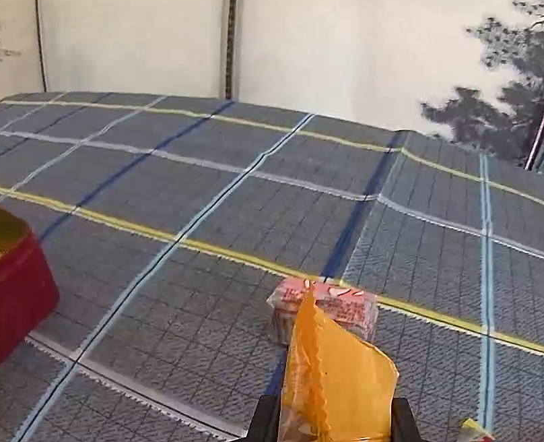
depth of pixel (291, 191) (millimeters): 338
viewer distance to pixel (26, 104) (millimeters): 594
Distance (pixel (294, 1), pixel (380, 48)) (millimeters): 150
